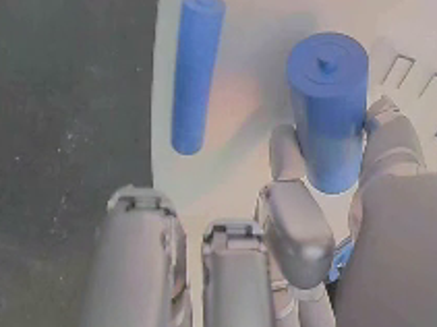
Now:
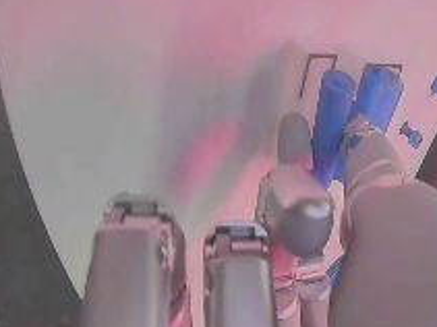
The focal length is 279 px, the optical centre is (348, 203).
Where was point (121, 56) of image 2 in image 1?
[266, 9]
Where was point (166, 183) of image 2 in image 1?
[262, 121]
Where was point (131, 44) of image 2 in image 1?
[276, 2]
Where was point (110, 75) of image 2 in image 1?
[253, 20]
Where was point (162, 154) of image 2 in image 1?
[268, 96]
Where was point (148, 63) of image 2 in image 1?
[283, 21]
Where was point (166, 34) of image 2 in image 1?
[303, 4]
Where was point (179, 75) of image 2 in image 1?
[301, 39]
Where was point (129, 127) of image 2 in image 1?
[252, 66]
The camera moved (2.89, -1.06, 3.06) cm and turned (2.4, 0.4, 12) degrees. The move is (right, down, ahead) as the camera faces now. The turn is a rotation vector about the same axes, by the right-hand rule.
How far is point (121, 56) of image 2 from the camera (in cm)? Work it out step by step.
Same point in image 1: (266, 9)
Lens distortion: too large to triangulate
Depth ≈ 6.7 cm
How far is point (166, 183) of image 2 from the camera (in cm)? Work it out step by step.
Same point in image 1: (262, 121)
Lens distortion: too large to triangulate
Depth ≈ 10.6 cm
